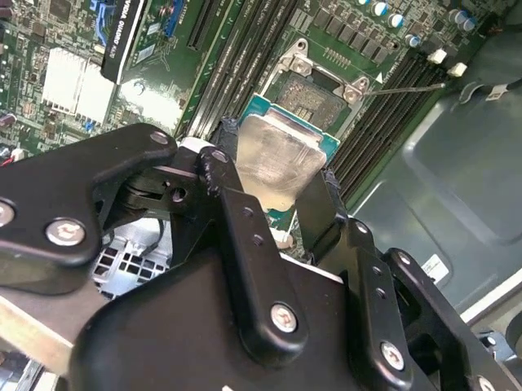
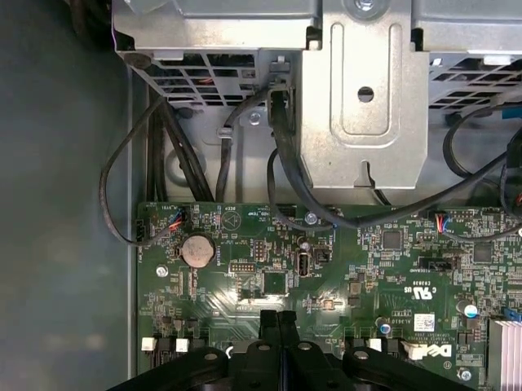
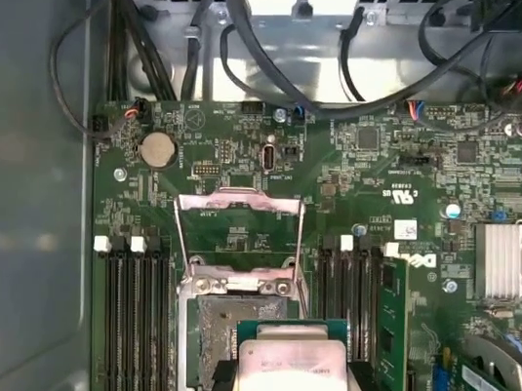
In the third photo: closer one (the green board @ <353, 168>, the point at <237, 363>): the point at <237, 363>
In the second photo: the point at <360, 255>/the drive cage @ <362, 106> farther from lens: the point at <360, 255>
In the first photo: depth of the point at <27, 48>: 23 cm
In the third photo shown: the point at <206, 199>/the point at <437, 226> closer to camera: the point at <206, 199>
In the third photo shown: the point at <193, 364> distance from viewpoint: 22 cm
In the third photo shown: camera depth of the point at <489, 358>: 18 cm
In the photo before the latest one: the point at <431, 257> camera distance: 20 cm
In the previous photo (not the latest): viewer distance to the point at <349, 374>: 11 cm
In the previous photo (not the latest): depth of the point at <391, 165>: 12 cm
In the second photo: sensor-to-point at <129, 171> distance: 20 cm
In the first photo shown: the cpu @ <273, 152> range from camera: 14 cm
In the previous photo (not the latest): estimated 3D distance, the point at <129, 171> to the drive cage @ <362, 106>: 14 cm
